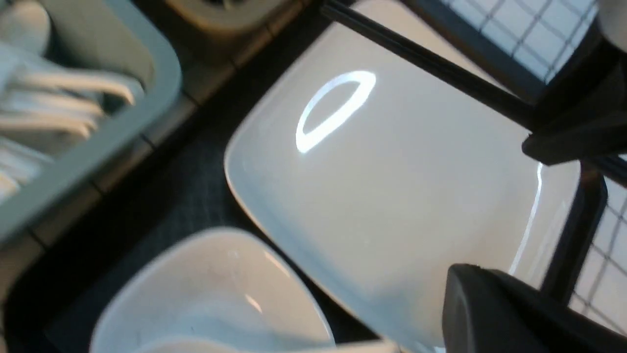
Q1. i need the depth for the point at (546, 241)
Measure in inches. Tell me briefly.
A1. From where the picture was taken, the point at (546, 241) is about 14.1in away.

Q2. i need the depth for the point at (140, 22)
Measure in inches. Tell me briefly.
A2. From where the picture was taken, the point at (140, 22) is about 10.2in away.

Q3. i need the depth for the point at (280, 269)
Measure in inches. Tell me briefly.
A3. From where the picture was taken, the point at (280, 269) is about 11.2in away.

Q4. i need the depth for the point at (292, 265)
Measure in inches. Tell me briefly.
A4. From where the picture was taken, the point at (292, 265) is about 12.2in away.

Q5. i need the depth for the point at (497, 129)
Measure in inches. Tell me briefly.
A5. From where the picture was taken, the point at (497, 129) is about 15.3in away.

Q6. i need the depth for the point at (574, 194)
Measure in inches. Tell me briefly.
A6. From where the picture was taken, the point at (574, 194) is about 15.1in away.

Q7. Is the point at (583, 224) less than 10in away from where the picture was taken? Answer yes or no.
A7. No

